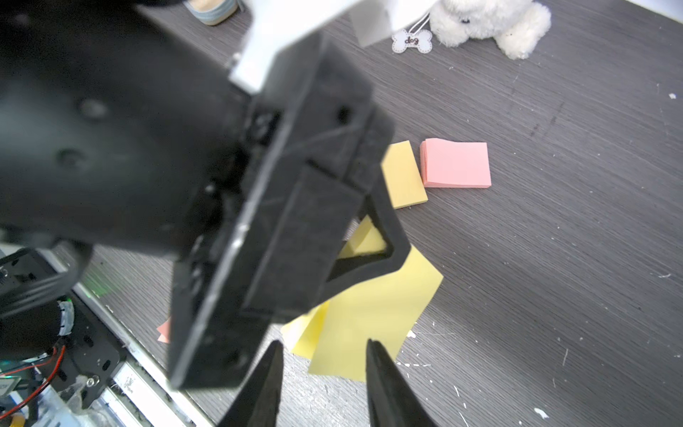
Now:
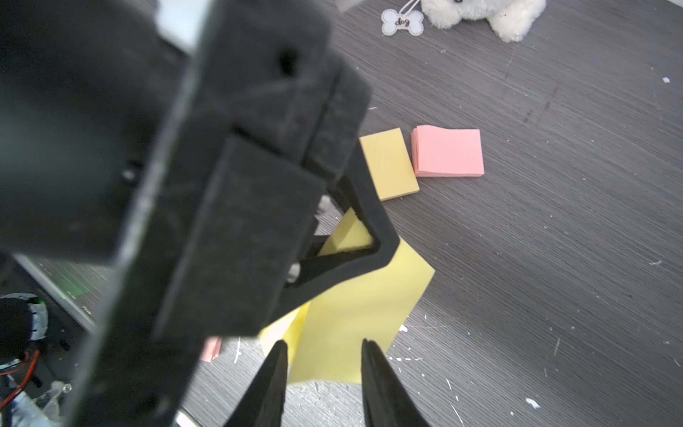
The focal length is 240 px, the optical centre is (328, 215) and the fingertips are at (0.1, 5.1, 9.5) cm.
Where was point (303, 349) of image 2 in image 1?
[320, 345]
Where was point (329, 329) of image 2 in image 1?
[346, 327]
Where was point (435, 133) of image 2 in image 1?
[443, 146]
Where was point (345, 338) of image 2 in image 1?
[359, 337]
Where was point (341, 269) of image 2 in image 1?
[358, 271]
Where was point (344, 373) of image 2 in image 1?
[357, 371]
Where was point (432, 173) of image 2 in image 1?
[440, 184]
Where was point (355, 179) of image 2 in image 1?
[375, 192]
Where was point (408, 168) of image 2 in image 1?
[417, 179]
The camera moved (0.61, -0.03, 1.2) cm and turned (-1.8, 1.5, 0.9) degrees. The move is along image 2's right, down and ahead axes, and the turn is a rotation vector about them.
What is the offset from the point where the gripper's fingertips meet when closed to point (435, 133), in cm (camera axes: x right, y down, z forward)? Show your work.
In image 1: (443, 146)
Lens distortion: small
Without the rotation = (443, 146) rotated by (1.8, -1.5, -0.9) degrees = (435, 137)
Shift in y = 137 − 133 = 4 px, too small to triangulate
Depth ≈ 26.9 cm
Right of the camera ≈ 12.0 cm
Down from the camera ≈ -8.7 cm
Offset = (right, down, depth) − fingertips = (12.0, -8.7, 26.9) − (0.1, 5.1, 9.5) = (11.9, -13.8, 17.4) cm
Is that point where the fingertips would close? no
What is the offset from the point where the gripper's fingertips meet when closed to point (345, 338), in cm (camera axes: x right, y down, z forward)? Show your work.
In image 1: (359, 337)
Lens distortion: small
Without the rotation = (359, 337) rotated by (1.8, -1.5, -0.9) degrees = (354, 327)
Shift in y = 327 − 338 = -11 px
Pixels from centre = 327 − 215 = 112 px
Depth = (focal length × move down − pixels from centre × move ahead) ÷ shift = (240 × (-0.03) − 112 × 1.2) ÷ (-11) = (-7.2 − 134.4) ÷ (-11) = -141.6 ÷ (-11) = 12.9 cm
Right of the camera ≈ 0.9 cm
Down from the camera ≈ 6.1 cm
Offset = (right, down, depth) − fingertips = (0.9, 6.1, 12.9) − (0.1, 5.1, 9.5) = (0.8, 1.0, 3.4) cm
Is that point where the fingertips would close? no
